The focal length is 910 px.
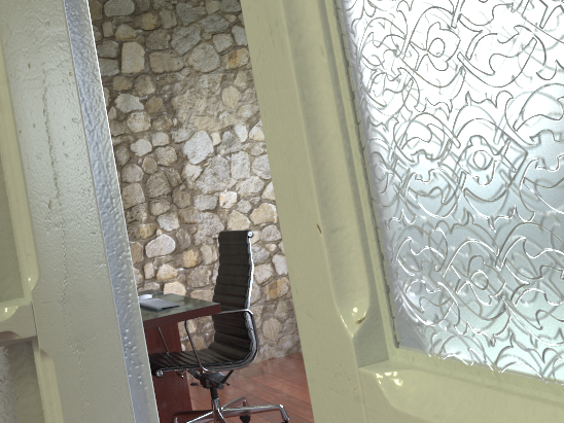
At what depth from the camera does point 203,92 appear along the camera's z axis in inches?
251

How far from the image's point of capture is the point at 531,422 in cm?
26

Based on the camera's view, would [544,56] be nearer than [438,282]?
Yes

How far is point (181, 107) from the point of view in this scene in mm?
6315

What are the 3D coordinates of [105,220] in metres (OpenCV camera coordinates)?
(-0.17, 0.01, 0.90)

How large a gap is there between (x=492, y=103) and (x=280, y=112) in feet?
0.41

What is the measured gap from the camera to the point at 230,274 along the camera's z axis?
4.70 m

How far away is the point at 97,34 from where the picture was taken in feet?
20.1

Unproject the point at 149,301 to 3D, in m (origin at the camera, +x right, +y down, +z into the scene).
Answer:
(-0.67, 0.45, 4.66)

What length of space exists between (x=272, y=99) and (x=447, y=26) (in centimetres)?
11

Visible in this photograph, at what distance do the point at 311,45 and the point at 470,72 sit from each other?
0.09 metres

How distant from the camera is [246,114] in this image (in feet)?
21.3

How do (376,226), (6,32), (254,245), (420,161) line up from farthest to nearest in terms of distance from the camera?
(254,245)
(6,32)
(376,226)
(420,161)

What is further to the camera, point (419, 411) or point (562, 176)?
point (419, 411)

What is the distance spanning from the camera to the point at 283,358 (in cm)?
645

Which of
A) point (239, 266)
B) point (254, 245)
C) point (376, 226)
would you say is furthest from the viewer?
point (254, 245)

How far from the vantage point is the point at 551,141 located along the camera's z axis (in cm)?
24

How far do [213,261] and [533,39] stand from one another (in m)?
6.18

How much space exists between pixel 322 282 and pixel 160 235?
593 centimetres

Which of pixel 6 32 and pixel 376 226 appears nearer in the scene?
pixel 376 226

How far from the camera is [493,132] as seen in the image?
0.26 meters

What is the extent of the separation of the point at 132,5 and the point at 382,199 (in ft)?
20.2

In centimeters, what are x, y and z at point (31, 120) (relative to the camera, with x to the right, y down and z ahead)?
(-24, -9, 86)
